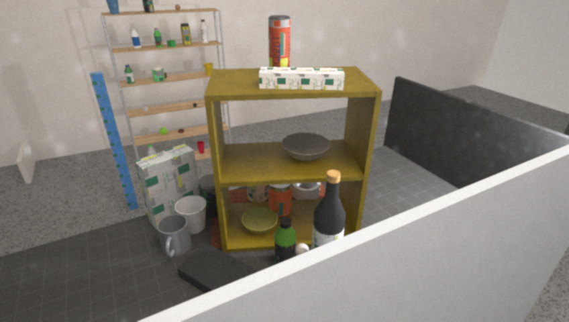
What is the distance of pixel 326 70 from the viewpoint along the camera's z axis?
743 mm

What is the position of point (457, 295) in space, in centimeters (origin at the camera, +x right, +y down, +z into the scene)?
(36.0, 28.0, 69.5)

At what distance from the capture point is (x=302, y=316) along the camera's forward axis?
0.44 metres

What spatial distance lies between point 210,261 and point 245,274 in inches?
4.18

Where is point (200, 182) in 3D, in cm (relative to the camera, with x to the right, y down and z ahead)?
(-25.8, 6.5, 102.4)

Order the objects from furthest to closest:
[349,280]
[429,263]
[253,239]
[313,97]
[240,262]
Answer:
[253,239] > [240,262] > [313,97] > [429,263] > [349,280]

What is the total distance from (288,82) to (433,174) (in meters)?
0.84

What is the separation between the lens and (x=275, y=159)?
0.92 meters

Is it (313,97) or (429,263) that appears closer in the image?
(429,263)

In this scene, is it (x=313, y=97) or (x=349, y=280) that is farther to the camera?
(x=313, y=97)

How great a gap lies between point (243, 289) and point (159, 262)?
2.096 feet

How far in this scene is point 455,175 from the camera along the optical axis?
1220 millimetres

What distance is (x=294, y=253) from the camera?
87.4 centimetres

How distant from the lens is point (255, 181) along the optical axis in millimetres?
829

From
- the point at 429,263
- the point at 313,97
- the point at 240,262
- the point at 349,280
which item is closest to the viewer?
the point at 349,280

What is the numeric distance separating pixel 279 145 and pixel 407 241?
1.875 ft

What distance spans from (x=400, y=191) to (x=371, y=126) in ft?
1.67

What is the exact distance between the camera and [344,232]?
1.00 metres

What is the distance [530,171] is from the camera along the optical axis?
0.58 m

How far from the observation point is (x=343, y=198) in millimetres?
1067

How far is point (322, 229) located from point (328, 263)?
386 mm

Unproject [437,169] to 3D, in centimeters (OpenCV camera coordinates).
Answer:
(58.7, 3.2, 128.6)
